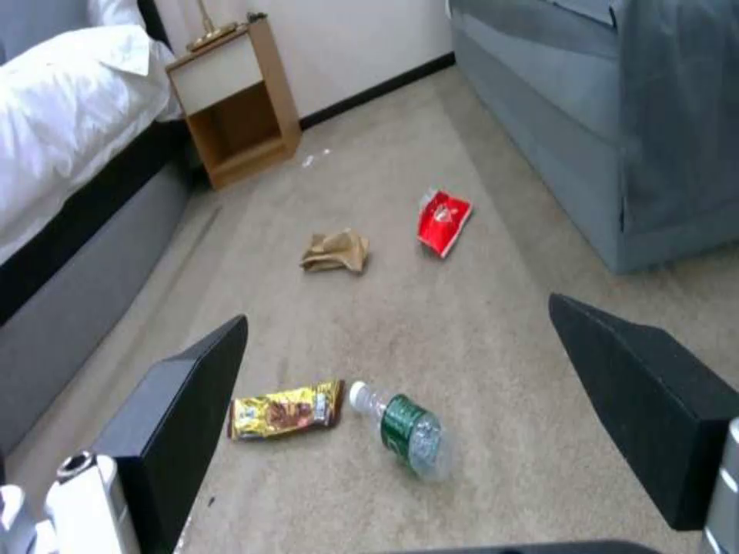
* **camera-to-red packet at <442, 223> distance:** 83 centimeters
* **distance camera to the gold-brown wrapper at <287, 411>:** 63 centimeters
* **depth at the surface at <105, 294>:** 113 centimeters
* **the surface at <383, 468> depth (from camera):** 52 centimeters
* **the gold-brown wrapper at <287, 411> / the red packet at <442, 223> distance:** 44 centimeters
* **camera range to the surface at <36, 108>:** 101 centimeters
